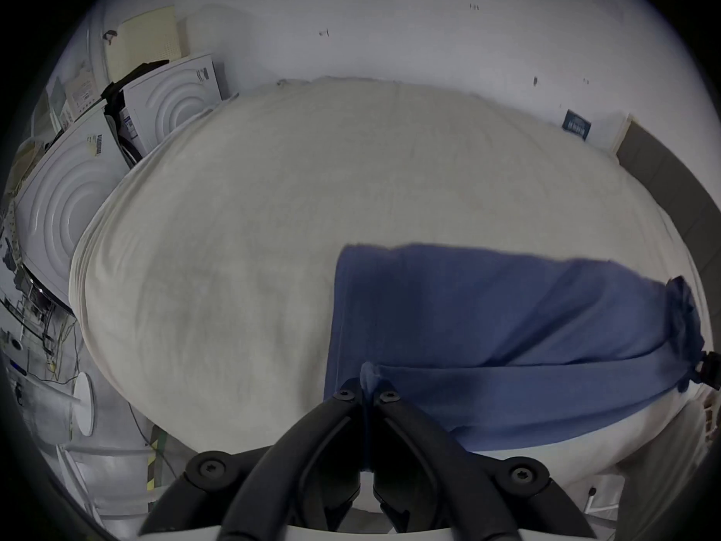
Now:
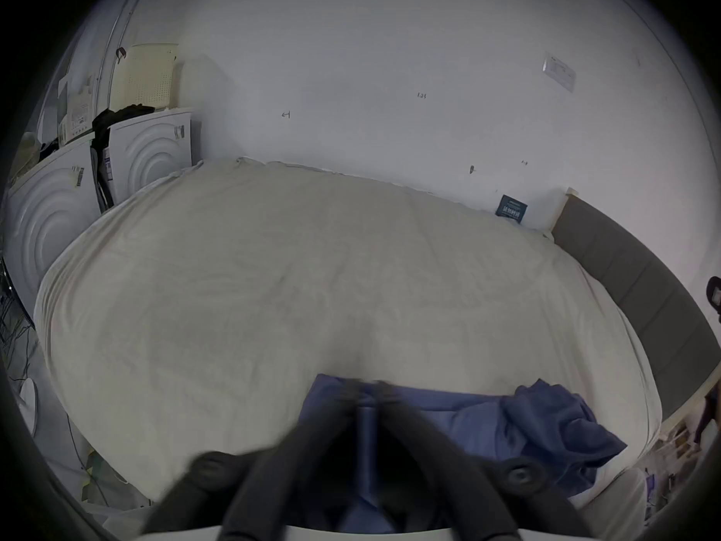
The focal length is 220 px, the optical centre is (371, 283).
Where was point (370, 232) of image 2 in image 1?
[471, 121]
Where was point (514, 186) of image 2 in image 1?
[577, 103]
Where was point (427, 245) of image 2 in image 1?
[528, 139]
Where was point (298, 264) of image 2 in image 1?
[420, 138]
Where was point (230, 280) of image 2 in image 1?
[342, 154]
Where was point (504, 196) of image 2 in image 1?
[568, 112]
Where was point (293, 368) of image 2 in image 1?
[475, 232]
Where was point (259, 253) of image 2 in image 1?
[364, 131]
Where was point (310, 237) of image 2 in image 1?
[415, 119]
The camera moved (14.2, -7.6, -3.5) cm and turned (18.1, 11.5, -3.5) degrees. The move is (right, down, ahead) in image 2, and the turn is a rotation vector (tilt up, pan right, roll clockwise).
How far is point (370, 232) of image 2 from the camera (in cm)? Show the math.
Match in image 1: (471, 121)
Lens distortion: too large to triangulate
Depth by eye ~ 49.6 cm
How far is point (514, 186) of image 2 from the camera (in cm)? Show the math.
Match in image 1: (577, 103)
Lens distortion: too large to triangulate
Depth by eye ~ 95.4 cm
